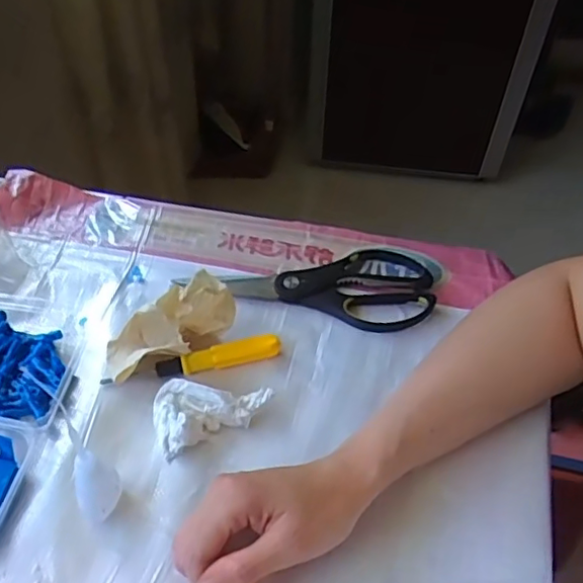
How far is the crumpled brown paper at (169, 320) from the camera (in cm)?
48.6
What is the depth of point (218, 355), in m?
0.480
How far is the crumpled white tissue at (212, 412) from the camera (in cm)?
45.6
